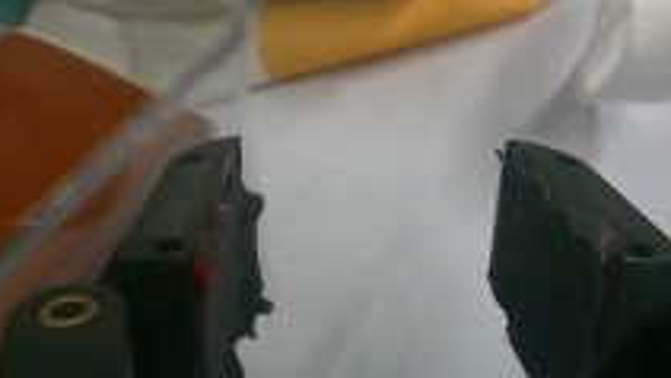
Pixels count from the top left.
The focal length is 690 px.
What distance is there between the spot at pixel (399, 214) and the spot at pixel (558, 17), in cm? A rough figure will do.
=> About 9 cm.
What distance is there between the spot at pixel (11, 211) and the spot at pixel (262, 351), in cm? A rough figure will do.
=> About 7 cm.
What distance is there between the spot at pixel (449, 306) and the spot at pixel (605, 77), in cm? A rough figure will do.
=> About 6 cm.
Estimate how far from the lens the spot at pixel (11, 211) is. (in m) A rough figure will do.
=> It's about 0.10 m away.
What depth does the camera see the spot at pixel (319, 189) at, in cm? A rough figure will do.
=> 18 cm from the camera.
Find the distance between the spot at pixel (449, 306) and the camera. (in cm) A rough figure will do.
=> 16 cm or so.
